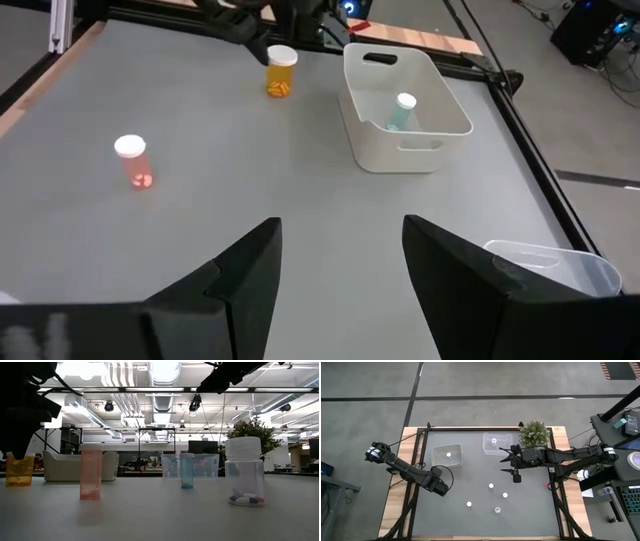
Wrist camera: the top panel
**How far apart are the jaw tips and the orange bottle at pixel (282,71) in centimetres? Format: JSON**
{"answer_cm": 40.3}

